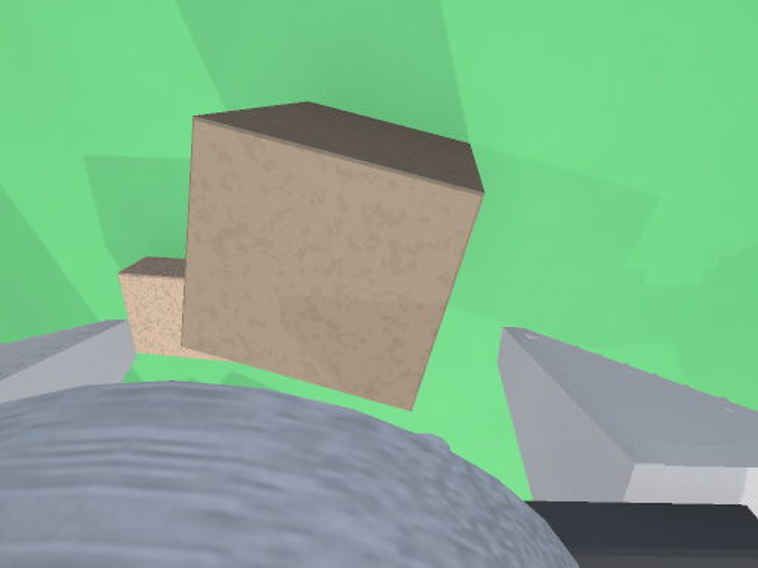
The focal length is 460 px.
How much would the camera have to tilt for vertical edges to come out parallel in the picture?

65°

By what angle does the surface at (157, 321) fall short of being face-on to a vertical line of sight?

0°

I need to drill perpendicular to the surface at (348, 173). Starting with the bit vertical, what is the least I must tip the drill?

0°

